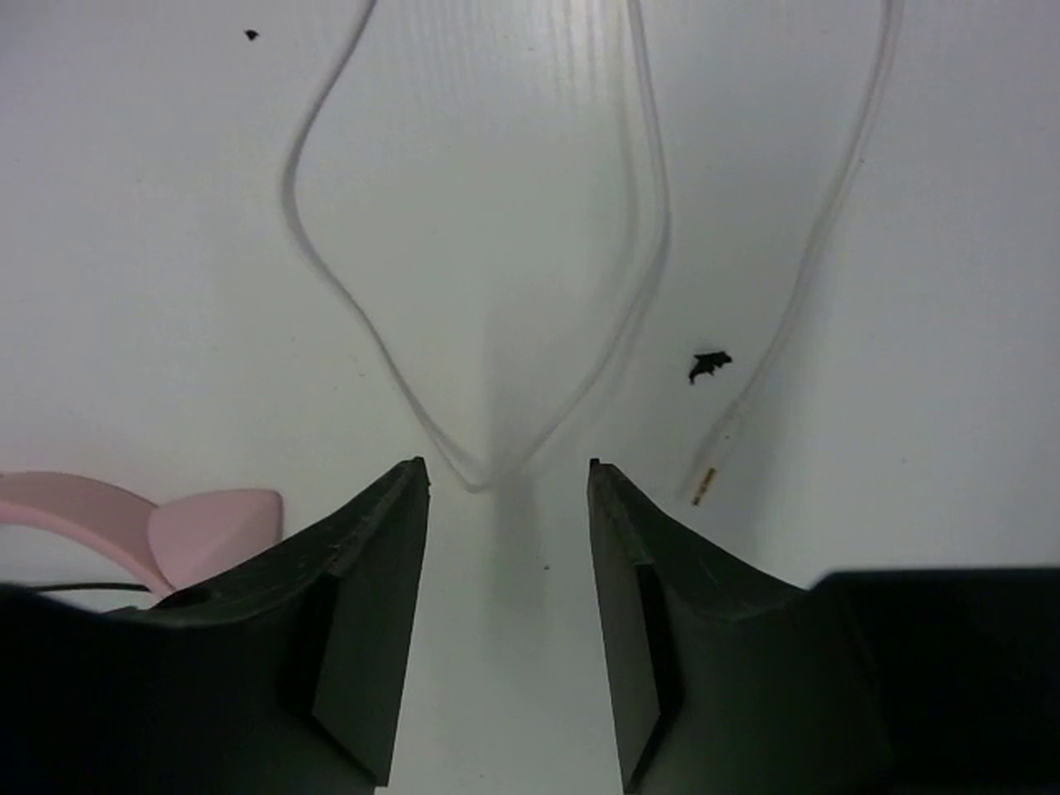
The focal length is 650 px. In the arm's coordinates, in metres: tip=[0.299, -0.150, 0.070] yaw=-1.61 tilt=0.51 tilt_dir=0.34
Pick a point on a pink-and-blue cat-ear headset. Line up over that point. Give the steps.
Pink-and-blue cat-ear headset: at (183, 542)
Where the gripper would land: (554, 377)
Error right in the picture ≈ -0.135 m
Error up in the picture ≈ -0.065 m
Picture right, in the arm's axes = (cos(yaw), sin(yaw)) = (cos(-1.61), sin(-1.61)) = (-0.039, -0.999)
Picture up, in the arm's axes = (-sin(yaw), cos(yaw)) = (0.999, -0.039)
Move = error right × picture right + error up × picture up = -0.135 × (-0.039, -0.999) + (-0.065) × (0.999, -0.039) = (-0.060, 0.137) m
New position = tip + move = (0.299, -0.150) + (-0.060, 0.137) = (0.239, -0.013) m
Distance to move = √((-0.060)² + 0.137²) = 0.150 m
Lined up already (within 0.02 m)? 0.150 ≥ 0.02, so no
